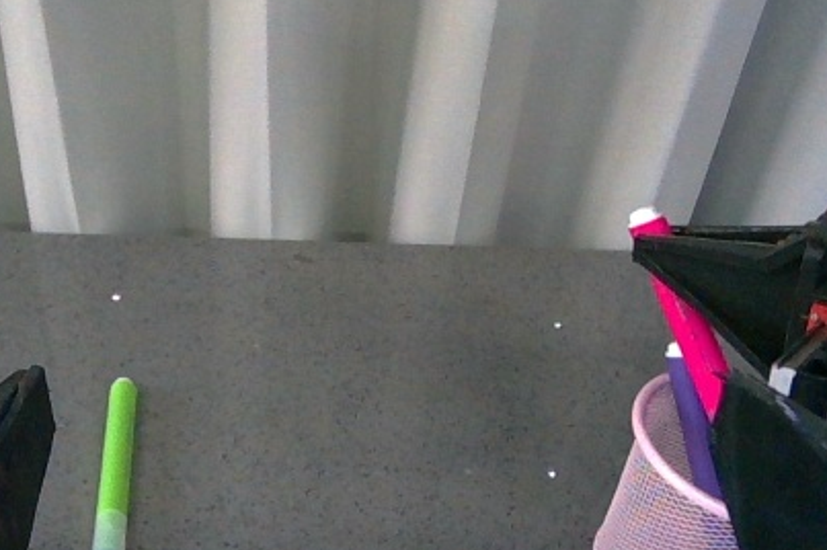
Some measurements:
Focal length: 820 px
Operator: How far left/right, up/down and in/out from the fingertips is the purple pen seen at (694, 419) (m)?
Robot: Right 0.172 m, down 0.192 m and forward 0.202 m
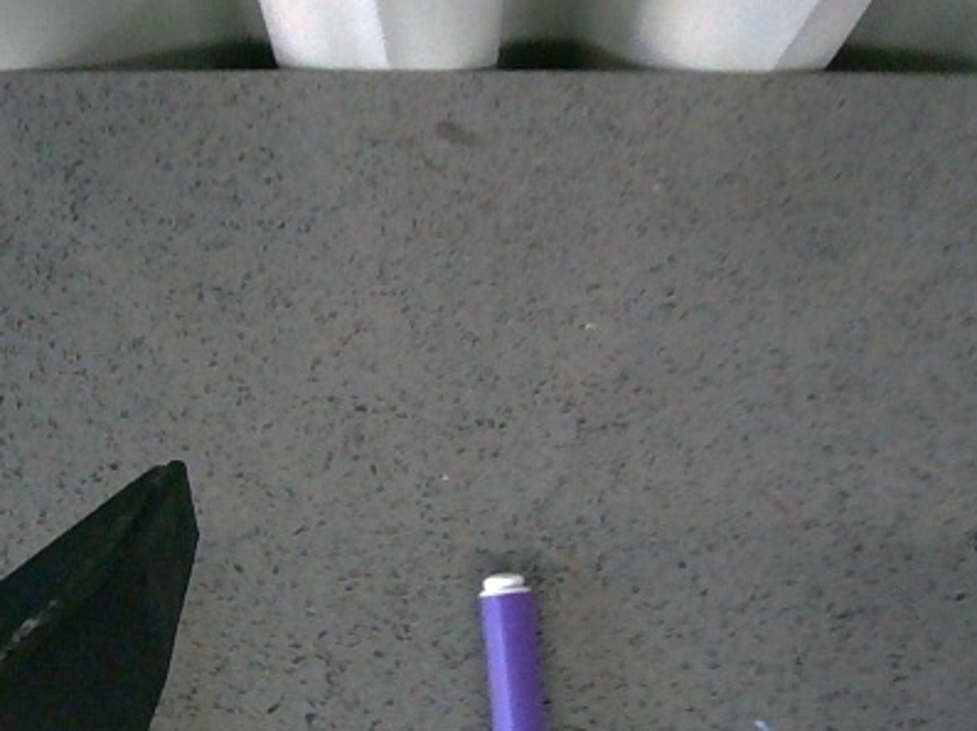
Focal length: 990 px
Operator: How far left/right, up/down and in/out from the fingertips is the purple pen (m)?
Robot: Left 0.005 m, down 0.154 m and forward 0.132 m
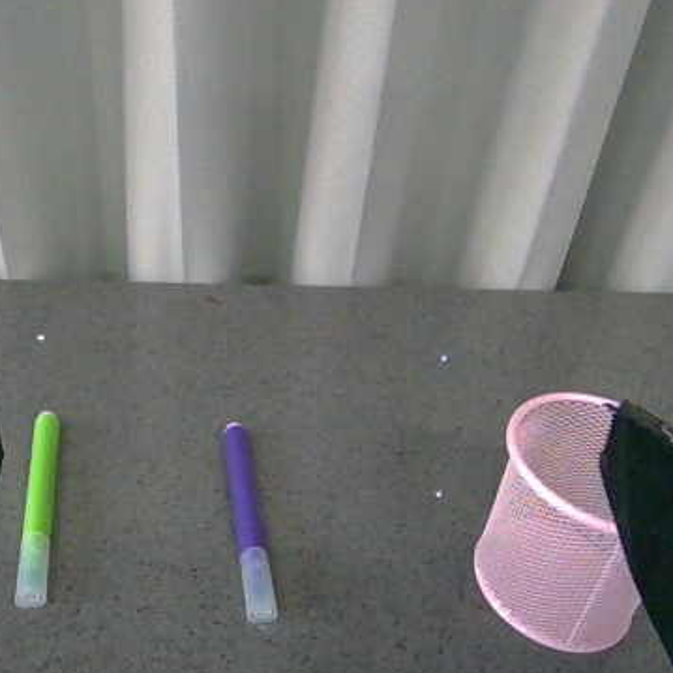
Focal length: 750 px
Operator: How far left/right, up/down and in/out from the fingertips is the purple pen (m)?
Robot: Left 0.000 m, down 0.263 m and forward 0.253 m
